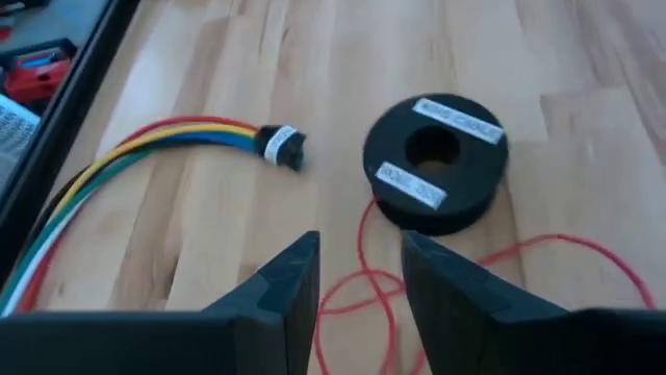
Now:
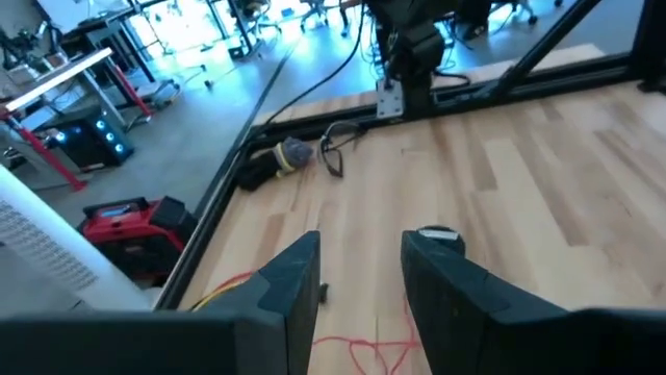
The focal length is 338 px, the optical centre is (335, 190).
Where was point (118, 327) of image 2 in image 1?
on the gripper
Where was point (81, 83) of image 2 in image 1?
out of view
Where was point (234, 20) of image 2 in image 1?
out of view
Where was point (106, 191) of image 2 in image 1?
[36, 40]
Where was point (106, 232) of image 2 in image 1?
[34, 88]
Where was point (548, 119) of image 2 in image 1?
out of view
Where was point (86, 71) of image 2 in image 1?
out of view
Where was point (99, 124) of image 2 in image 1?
out of view
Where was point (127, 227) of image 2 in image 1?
[59, 80]
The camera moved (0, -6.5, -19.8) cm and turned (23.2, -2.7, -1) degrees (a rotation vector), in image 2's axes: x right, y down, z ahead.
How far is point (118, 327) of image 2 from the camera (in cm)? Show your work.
Same point in image 1: it moves with the camera, so can't triangulate
Depth ≈ 3.5 cm
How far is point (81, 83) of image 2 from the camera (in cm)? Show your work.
Same point in image 1: out of view, so can't triangulate
Depth ≈ 364.5 cm
